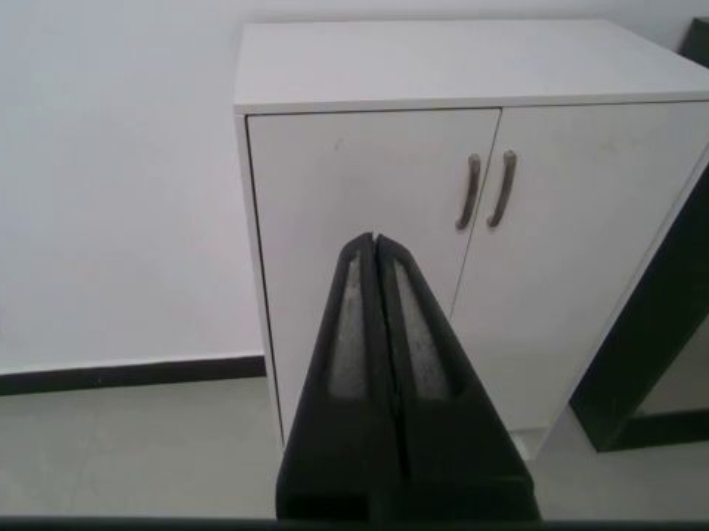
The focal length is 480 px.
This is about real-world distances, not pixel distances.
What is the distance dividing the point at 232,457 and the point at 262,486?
86 mm

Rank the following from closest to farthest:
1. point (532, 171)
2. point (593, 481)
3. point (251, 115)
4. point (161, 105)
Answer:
point (251, 115)
point (532, 171)
point (161, 105)
point (593, 481)

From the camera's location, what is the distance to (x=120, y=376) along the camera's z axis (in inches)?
40.64

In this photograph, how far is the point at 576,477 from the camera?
1012 mm

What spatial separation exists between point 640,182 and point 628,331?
0.43m

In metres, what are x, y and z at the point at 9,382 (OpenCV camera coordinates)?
(-0.736, 0.250, 0.998)

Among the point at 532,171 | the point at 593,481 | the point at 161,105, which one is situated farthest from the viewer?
the point at 593,481

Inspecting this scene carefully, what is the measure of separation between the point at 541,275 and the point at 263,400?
676 millimetres

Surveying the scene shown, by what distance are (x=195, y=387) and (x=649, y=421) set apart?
953 millimetres

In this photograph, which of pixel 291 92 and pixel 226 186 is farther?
pixel 226 186

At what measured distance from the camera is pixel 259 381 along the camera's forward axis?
1093mm

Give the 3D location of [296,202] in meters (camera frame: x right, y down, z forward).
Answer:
(-0.060, -0.065, 0.496)

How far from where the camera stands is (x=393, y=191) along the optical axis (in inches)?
20.16

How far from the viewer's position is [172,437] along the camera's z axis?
39.17 inches

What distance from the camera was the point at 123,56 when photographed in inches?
25.19

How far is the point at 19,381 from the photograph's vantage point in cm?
99.9

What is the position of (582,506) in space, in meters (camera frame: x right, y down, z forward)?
(0.451, 0.479, 0.970)

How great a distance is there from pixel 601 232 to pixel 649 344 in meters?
0.36

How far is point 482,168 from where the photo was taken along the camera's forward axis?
516 millimetres

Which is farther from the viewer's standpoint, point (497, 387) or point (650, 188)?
point (497, 387)

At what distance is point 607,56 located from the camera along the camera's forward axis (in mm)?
565

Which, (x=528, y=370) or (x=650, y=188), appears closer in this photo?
(x=650, y=188)

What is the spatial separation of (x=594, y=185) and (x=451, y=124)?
19.8cm
